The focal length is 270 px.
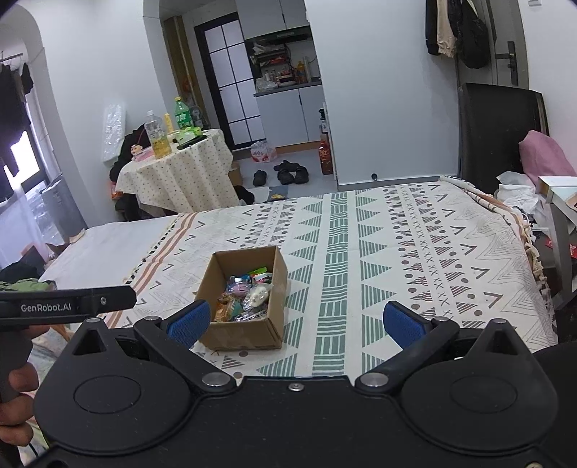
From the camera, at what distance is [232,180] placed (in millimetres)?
2256

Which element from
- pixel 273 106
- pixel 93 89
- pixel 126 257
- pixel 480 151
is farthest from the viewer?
pixel 273 106

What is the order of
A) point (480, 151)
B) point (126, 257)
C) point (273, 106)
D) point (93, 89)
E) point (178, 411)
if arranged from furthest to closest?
point (273, 106), point (93, 89), point (126, 257), point (480, 151), point (178, 411)

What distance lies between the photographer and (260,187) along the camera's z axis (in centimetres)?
225.6

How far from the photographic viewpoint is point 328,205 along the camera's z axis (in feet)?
2.774

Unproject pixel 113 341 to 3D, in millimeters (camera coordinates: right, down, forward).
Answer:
(-56, 32, 64)

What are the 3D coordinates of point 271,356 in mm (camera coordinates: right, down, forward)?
(-44, 211, 436)

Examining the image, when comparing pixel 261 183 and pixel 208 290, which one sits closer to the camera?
pixel 208 290

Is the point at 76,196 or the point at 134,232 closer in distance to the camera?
the point at 134,232

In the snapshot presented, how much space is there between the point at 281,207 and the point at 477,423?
89.5 centimetres

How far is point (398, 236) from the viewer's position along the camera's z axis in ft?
2.085

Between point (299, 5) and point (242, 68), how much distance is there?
43.90 inches

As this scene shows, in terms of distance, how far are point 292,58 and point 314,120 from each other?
0.912 m

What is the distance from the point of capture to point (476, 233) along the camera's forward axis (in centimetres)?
54.8

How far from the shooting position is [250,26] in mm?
2212

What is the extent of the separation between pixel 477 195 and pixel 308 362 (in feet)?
2.146

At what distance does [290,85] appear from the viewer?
251.6cm

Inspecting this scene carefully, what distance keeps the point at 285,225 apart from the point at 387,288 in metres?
0.397

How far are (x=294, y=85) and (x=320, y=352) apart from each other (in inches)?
111.13

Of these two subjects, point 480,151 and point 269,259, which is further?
point 480,151

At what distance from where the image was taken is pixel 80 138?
127.3cm

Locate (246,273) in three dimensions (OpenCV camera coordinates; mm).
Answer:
(-111, 83, 586)

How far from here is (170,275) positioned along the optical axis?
707mm
